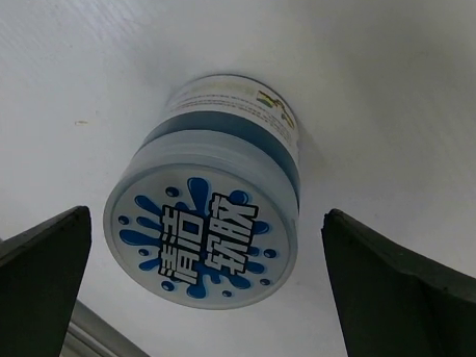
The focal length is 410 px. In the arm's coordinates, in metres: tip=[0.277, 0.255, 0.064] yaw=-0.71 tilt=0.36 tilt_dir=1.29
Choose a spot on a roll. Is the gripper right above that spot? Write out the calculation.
Roll: at (204, 235)
Spot straight below the gripper: (205, 217)
Offset right in the image ≈ 0.004 m
Offset up in the image ≈ 0.009 m, after correcting for the viewing angle (in raw pixels, the point is below the landing spot)
Image right, in the arm's axes = (cos(yaw), sin(yaw)) = (cos(-0.71), sin(-0.71)) = (0.758, -0.652)
Image up, in the arm's axes = (-sin(yaw), cos(yaw)) = (0.652, 0.758)
Move = offset right · image right + offset up · image up = 0.004 · (0.758, -0.652) + 0.009 · (0.652, 0.758) = (0.009, 0.004) m
Target = tip + move = (0.277, 0.255) + (0.009, 0.004) = (0.286, 0.259) m
Distance to move = √(0.009² + 0.004²) = 0.010 m
Lined up (within 0.02 m)? 0.010 < 0.02, so yes
